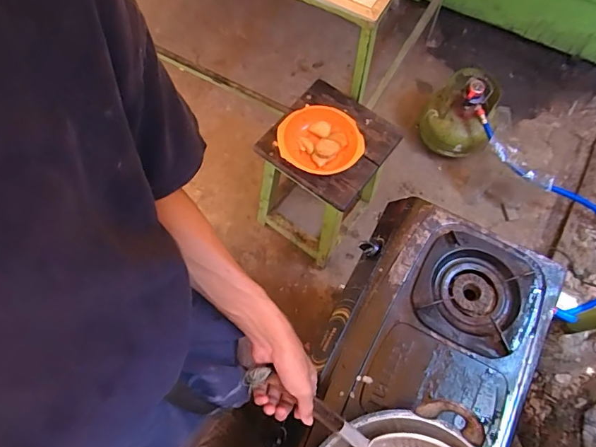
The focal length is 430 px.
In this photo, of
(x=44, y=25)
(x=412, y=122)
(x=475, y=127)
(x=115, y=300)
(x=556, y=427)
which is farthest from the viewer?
(x=412, y=122)

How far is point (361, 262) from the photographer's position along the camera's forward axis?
91.6 centimetres

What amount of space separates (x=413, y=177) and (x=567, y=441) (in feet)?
3.133

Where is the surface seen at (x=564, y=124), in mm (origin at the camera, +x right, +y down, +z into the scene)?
(1082, -399, 1742)

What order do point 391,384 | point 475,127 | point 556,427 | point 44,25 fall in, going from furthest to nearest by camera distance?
1. point 475,127
2. point 556,427
3. point 391,384
4. point 44,25

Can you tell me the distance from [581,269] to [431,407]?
1139 millimetres

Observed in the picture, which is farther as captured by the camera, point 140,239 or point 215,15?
point 215,15

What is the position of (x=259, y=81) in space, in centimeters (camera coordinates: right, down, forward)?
(-16.0, -59.1, 182.0)

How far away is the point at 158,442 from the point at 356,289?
1.584ft

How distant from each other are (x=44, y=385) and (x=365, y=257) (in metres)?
0.703

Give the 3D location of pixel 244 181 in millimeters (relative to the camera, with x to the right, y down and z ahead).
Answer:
(-194, -153, 1585)

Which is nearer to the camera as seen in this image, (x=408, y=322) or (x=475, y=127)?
(x=408, y=322)

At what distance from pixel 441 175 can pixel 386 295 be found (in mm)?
913

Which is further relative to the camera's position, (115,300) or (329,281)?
(329,281)

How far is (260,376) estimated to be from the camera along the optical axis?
528mm

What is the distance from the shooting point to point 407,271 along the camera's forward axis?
0.849m

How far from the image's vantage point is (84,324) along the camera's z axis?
0.932ft

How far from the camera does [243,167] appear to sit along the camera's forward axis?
1.595 metres

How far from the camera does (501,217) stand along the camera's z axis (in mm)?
1579

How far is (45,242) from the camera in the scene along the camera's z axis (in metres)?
0.216

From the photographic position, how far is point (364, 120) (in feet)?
3.863

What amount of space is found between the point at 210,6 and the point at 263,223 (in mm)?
1002

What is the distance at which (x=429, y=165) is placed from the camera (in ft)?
5.392
